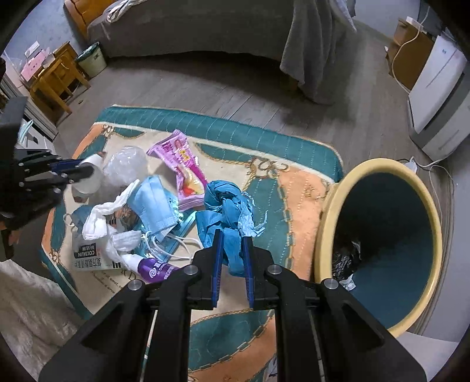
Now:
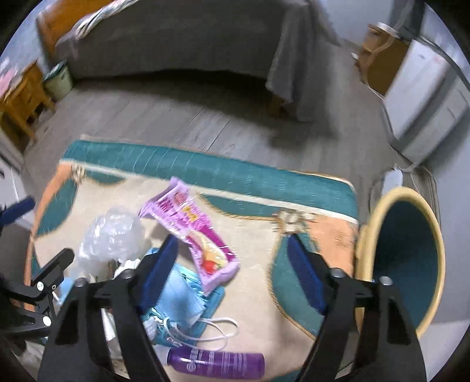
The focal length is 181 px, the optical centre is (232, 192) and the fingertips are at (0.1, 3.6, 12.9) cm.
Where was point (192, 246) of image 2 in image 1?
[178, 174]
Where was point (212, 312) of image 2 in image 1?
[185, 232]
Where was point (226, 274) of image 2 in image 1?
[200, 199]
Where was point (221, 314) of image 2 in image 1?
[192, 236]
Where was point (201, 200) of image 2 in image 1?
[196, 147]
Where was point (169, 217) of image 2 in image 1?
[168, 155]
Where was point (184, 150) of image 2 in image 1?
[191, 112]
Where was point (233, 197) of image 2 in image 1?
[219, 146]
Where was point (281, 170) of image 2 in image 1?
[268, 130]
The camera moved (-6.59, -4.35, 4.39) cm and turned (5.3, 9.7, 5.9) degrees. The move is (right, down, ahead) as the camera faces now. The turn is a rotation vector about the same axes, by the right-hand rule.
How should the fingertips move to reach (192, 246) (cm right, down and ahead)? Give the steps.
Same point in image 1: (178, 174)
Lens distortion: small
Without the rotation = (178, 174) rotated by (-5.3, -9.7, -5.9) degrees = (142, 198)
Parallax in x = 142 − 192 = -50 px
Pixels from centre = 142 − 232 = -90 px
Depth = (focal length × move right − pixels from centre × move ahead) / parallax = (181 × (-6.59) − (-90) × 4.39) / (-50) = (-1192.79 − (-395.1)) / (-50) = -797.69 / (-50) = 16.0 cm
Right of the camera ≈ -3.7 cm
Down from the camera ≈ 5.0 cm
From the fingertips = (right, down, depth) − fingertips = (-3.7, 5.0, 16.0) − (0.1, 3.6, 12.9) = (-3.8, 1.4, 3.1) cm
Is that point where the fingertips would close? no
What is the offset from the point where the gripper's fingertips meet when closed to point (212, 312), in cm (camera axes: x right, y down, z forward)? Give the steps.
Same point in image 1: (185, 232)
Lens distortion: large, but it mostly cancels out here
Without the rotation = (185, 232) rotated by (-5.3, -9.7, -5.9) degrees = (154, 260)
Parallax in x = 154 − 212 = -58 px
Pixels from centre = 154 − 232 = -78 px
Depth = (focal length × move right − pixels from centre × move ahead) / parallax = (181 × (-6.59) − (-78) × 4.39) / (-58) = (-1192.79 − (-342.42)) / (-58) = -850.37 / (-58) = 14.7 cm
Right of the camera ≈ -1.9 cm
Down from the camera ≈ 11.6 cm
From the fingertips = (right, down, depth) − fingertips = (-1.9, 11.6, 14.7) − (0.1, 3.6, 12.9) = (-2.0, 8.0, 1.8) cm
Is that point where the fingertips would close? no
